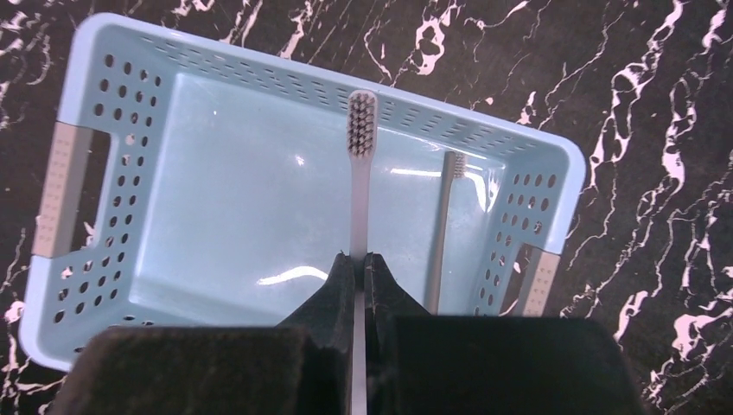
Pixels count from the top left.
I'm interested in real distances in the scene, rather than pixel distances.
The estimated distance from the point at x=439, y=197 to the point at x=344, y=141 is 9 centimeters.
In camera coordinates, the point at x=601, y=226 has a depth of 30 centimeters.
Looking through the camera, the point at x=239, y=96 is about 29 centimeters away.
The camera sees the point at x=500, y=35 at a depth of 29 centimeters.
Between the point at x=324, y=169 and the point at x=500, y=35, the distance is 17 centimeters.
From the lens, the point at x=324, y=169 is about 29 centimeters away.
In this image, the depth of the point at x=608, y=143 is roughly 30 centimeters.
